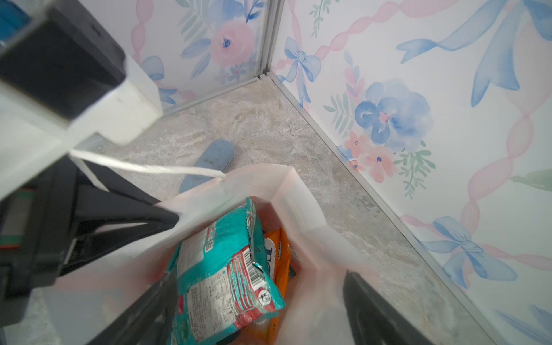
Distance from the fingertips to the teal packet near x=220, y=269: 5.3 in.
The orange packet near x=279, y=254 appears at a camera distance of 11.2 in.
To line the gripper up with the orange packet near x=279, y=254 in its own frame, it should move 1.1 in right and 5.5 in down.
